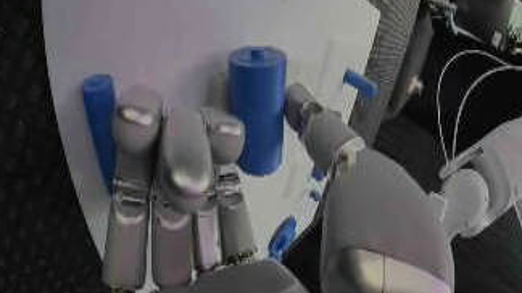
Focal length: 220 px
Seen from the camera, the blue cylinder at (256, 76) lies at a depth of 116 millimeters.
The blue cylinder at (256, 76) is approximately 31 millimeters in width.
